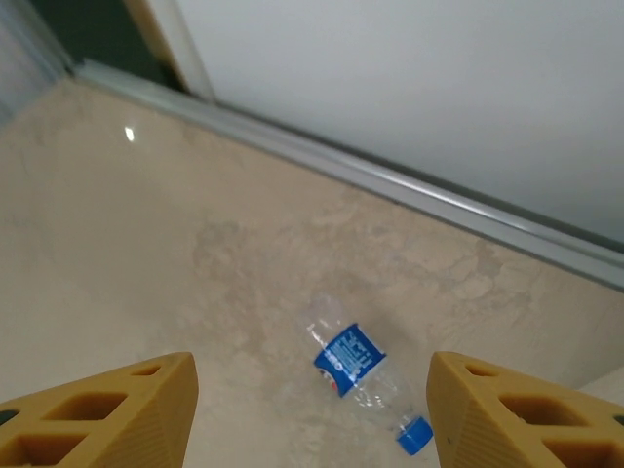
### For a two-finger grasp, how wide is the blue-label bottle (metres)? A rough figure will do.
0.05 m

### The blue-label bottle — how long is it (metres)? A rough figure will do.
0.16 m

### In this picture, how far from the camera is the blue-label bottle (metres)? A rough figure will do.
0.33 m

